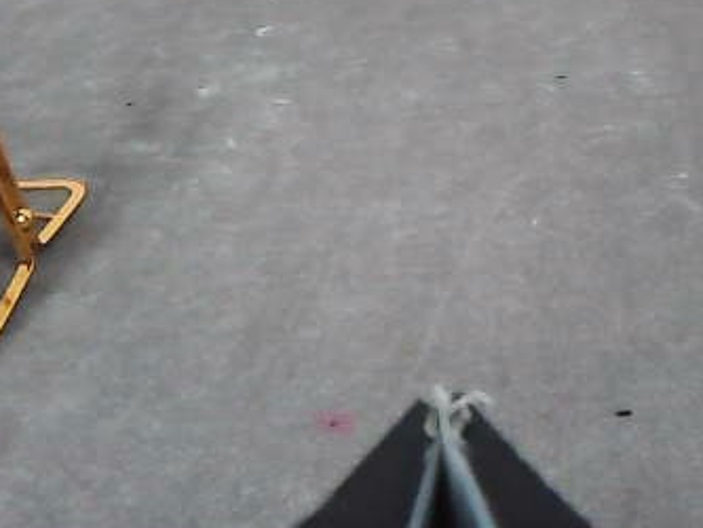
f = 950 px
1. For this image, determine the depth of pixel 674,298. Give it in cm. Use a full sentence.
Pixel 674,298 lies at roughly 32.2cm from the camera.
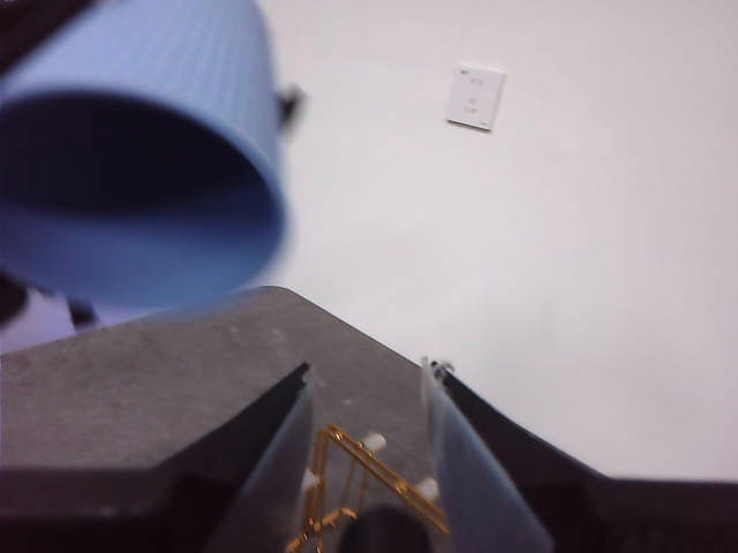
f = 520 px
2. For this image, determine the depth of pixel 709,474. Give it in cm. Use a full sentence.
Pixel 709,474 lies at roughly 72.1cm from the camera.
